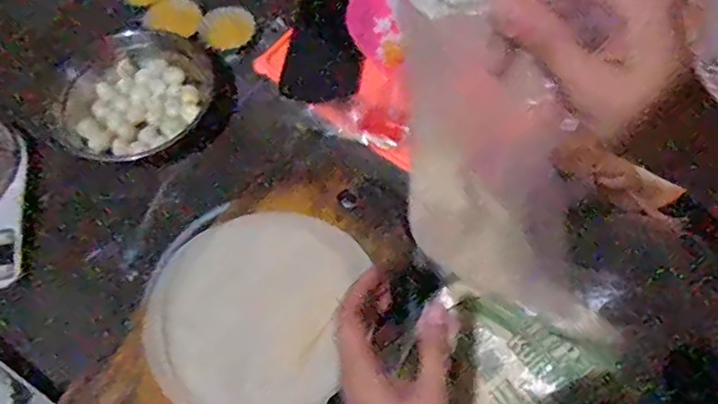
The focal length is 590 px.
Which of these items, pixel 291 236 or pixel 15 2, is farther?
pixel 15 2

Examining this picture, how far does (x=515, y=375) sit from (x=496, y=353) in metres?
0.022

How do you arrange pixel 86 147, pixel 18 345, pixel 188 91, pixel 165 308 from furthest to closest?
pixel 188 91
pixel 86 147
pixel 18 345
pixel 165 308

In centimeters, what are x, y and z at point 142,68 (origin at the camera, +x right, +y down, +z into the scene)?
(-26.6, -16.4, 74.6)

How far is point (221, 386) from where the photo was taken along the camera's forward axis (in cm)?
48.4

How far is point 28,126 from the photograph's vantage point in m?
0.708

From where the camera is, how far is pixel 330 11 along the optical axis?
2.309 feet

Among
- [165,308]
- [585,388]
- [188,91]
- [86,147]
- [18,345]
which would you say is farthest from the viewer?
[188,91]

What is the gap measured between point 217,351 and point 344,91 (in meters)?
0.307

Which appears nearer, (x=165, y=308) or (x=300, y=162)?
(x=165, y=308)

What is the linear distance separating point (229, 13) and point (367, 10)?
0.208 m

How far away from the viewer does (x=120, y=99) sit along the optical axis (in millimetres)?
745

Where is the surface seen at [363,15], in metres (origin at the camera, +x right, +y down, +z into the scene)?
(0.006, -0.214, 0.688)

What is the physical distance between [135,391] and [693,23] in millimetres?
651

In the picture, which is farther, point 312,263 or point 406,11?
point 406,11

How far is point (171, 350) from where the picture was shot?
49.6 centimetres

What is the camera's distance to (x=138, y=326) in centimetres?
50.9

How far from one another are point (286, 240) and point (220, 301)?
79mm

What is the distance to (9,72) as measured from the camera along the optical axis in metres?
0.737

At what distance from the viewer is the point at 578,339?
44.1cm

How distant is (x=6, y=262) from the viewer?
2.091 ft

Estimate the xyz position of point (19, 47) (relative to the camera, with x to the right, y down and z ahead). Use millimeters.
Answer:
(-419, -191, 756)

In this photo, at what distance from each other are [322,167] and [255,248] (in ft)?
0.360
